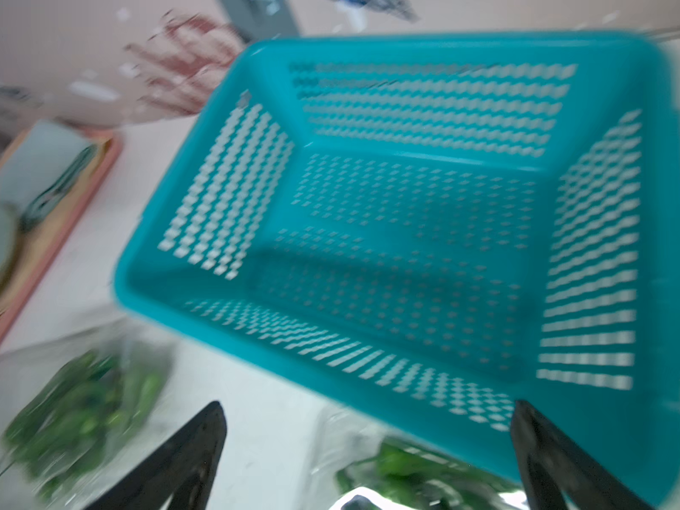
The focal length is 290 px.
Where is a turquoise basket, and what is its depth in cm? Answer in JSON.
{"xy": [412, 229], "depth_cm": 28.8}
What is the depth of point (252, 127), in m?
0.301
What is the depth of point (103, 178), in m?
0.433
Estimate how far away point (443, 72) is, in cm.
23.7
